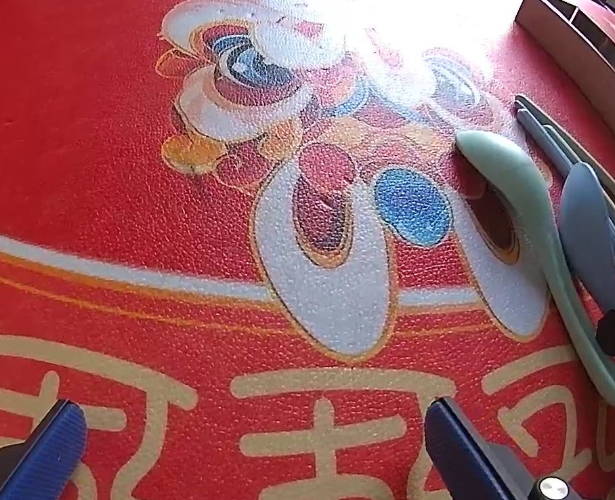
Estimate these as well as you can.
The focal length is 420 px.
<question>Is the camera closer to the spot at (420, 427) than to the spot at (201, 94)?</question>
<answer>yes</answer>
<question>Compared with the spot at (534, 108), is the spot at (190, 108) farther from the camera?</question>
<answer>no</answer>
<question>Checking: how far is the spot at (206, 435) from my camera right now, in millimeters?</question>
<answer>~108 mm</answer>
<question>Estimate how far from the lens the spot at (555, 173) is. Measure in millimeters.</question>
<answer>~203 mm</answer>
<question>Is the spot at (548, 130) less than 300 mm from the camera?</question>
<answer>yes</answer>
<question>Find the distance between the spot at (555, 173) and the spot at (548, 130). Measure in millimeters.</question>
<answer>~30 mm</answer>
